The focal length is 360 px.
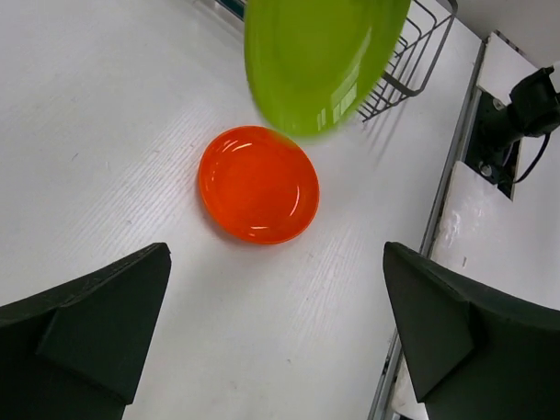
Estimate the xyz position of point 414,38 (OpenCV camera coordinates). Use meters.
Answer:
(0.251, -0.321, 0.663)

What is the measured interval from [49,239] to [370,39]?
329mm

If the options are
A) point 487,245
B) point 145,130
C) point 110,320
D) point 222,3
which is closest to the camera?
point 110,320

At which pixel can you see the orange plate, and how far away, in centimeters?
(258,184), 43.8 centimeters

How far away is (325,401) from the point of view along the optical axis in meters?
0.391

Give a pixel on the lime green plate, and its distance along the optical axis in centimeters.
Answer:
(322, 50), 22.1 centimeters

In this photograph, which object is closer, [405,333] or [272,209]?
[405,333]

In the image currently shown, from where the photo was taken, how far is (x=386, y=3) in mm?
231

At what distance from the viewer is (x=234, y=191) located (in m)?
0.423

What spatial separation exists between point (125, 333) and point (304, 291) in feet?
1.063

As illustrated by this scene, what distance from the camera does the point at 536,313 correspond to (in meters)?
0.072

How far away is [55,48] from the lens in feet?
1.324

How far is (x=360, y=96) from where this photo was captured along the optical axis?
0.809 ft

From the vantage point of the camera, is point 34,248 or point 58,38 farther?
point 58,38

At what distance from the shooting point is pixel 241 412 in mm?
356

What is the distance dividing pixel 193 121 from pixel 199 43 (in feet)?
0.397

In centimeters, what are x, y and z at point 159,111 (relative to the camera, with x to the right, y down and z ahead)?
(-14.2, -11.6, 42.6)

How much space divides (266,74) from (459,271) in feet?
1.489

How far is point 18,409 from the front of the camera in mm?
72
